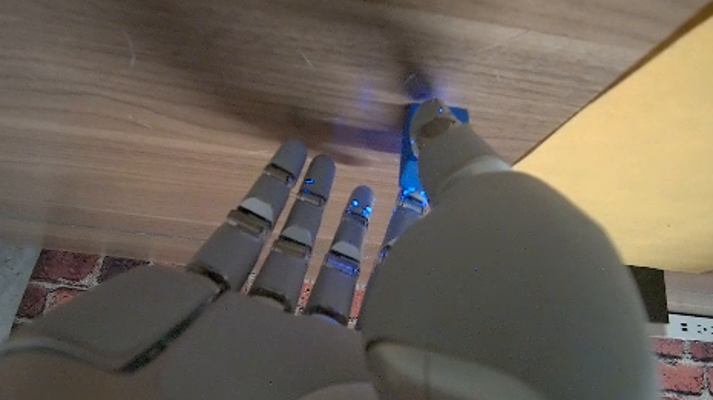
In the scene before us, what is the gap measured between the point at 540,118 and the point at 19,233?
0.68m

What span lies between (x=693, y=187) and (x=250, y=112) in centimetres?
24.2

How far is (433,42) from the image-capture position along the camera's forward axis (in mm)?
119

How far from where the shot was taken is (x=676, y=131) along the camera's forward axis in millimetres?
150

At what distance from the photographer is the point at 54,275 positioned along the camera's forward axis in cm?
62.7

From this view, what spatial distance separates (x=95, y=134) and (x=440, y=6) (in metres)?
0.20

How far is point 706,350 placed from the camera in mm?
751

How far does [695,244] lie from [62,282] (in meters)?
0.91

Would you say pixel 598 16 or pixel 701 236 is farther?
pixel 701 236

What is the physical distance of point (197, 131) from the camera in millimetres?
186

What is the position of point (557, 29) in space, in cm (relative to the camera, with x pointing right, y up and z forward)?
(6.2, 4.8, 11.1)

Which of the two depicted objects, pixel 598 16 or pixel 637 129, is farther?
pixel 637 129

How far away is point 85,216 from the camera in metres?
0.37

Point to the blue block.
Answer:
[411,160]

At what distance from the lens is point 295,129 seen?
0.18m

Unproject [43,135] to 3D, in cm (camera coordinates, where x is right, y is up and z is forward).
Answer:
(-18.7, 3.5, 20.6)

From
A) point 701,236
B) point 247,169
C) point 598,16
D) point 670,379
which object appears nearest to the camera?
point 598,16

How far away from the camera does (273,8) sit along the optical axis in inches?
4.46
